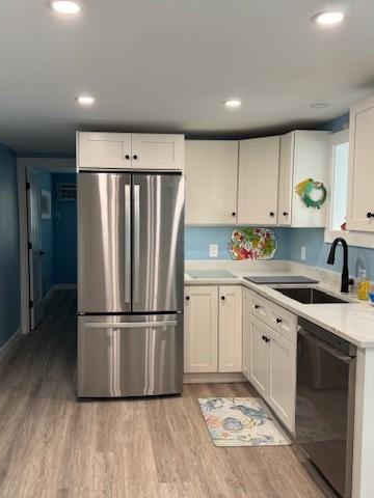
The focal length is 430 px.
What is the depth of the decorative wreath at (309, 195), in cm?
354.5
